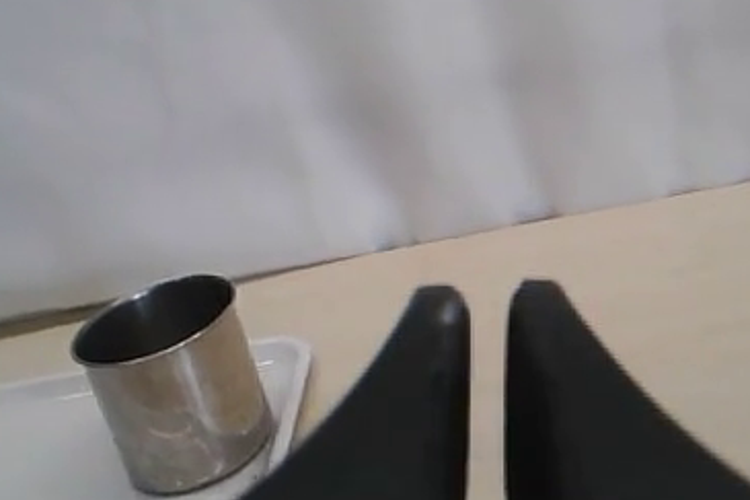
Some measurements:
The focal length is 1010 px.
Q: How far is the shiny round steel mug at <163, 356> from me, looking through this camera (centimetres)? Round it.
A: Somewhere near 49 cm.
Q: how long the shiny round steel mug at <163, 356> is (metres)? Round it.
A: Around 0.11 m, longest side.
